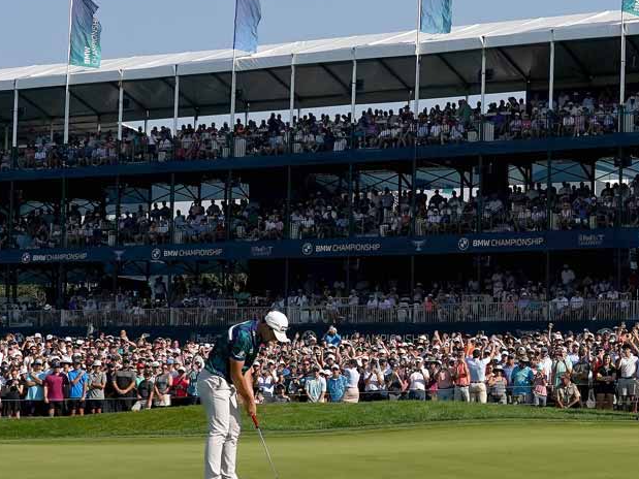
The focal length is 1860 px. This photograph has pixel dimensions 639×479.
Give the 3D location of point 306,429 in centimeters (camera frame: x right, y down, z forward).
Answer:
(-19, 284, 2803)

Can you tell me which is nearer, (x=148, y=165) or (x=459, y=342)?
(x=459, y=342)

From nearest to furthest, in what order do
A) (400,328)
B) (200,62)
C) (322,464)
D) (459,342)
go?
(322,464) → (459,342) → (400,328) → (200,62)

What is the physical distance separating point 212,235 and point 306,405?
29883 millimetres

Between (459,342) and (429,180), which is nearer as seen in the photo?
(459,342)

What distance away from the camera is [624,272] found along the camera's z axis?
5512 cm

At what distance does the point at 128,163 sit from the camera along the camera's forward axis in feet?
213

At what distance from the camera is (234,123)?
207ft

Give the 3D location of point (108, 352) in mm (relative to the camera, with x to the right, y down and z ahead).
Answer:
(-4650, 2509, 42250)

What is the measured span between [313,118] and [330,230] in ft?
14.4

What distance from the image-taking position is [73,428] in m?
31.8

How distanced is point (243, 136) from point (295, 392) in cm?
2553

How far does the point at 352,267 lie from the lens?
61.9 meters

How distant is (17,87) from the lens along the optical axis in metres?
67.7

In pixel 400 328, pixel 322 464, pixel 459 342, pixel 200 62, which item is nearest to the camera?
pixel 322 464

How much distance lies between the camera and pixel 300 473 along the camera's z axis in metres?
18.0

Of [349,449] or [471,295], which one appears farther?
[471,295]

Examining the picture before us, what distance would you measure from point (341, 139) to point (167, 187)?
8820 mm

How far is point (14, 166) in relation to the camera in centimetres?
6722

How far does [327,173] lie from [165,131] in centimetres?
610

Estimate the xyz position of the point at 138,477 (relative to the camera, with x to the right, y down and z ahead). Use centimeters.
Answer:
(-172, 229, 1828)

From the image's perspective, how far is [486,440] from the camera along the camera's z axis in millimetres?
23453

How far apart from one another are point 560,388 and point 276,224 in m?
25.8
